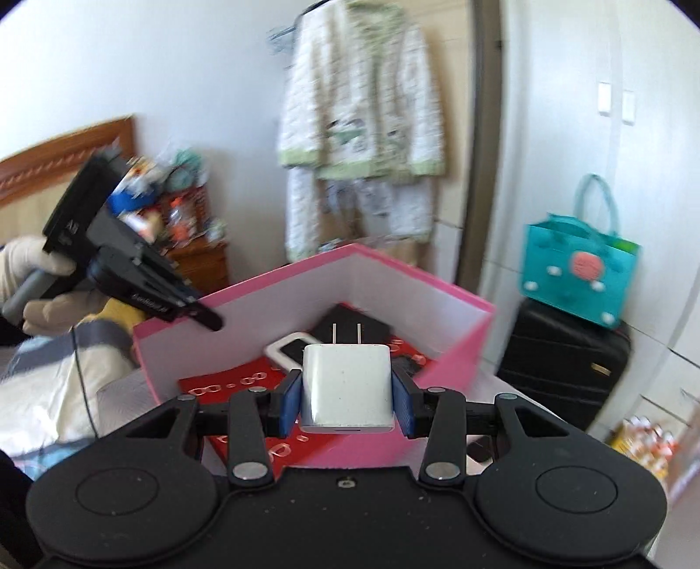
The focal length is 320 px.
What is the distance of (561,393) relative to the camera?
71.2 cm

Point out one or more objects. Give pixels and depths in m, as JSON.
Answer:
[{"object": "black suitcase", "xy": [565, 363], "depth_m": 0.690}, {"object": "white plug charger", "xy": [346, 385], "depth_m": 0.129}]

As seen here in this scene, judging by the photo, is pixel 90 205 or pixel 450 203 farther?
pixel 450 203

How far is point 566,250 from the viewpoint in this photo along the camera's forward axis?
2.102 feet

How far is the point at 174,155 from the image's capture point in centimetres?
112.0

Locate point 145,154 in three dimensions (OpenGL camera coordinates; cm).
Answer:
(-86.0, 64.4, -109.7)

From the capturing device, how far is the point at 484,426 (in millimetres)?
84

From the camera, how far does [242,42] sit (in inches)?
40.61

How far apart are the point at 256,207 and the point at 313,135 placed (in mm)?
740

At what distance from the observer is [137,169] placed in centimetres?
98.7

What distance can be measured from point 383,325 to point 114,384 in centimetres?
35.5

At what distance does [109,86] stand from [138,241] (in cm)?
129.3

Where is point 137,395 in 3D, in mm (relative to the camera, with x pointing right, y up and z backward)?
(-249, -109, -321)

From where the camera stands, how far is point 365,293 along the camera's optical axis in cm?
43.0

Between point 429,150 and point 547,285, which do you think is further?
point 429,150

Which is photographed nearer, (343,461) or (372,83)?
(343,461)

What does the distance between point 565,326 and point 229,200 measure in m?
1.435

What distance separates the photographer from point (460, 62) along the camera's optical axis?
89.1 centimetres
